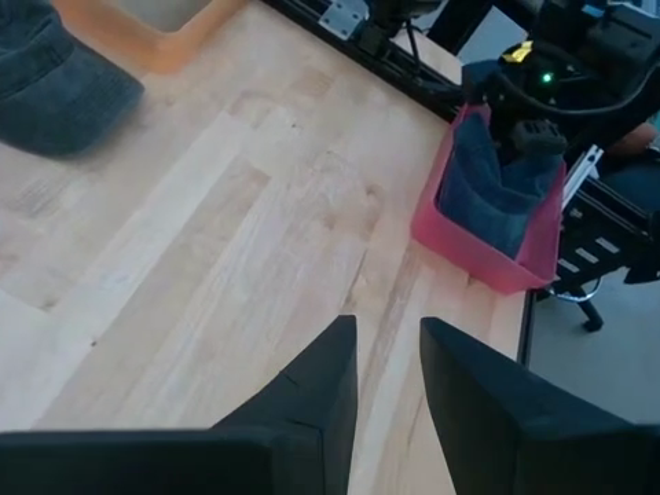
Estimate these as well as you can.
Side offset from my fingertips to the stitched brim? Answer in a sentence. The lateral move that lines the hand up with the stitched brim is 28.0 centimeters to the left.
18 centimeters forward along the gripper axis — would that still leave it short of the stitched brim? yes
